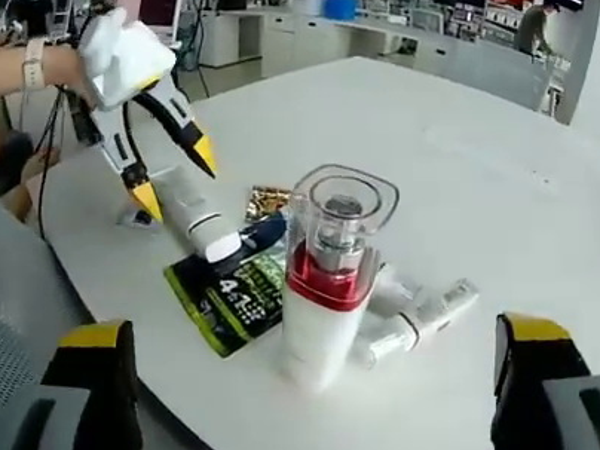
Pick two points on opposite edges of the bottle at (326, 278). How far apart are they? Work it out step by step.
True span ≈ 3.8 cm
Edges: (286, 267), (369, 290)
Span in the image = √((369 - 286)² + (290 - 267)²) = 86 px
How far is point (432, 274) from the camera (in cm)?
29.4
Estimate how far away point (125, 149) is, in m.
0.257
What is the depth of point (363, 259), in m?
0.130
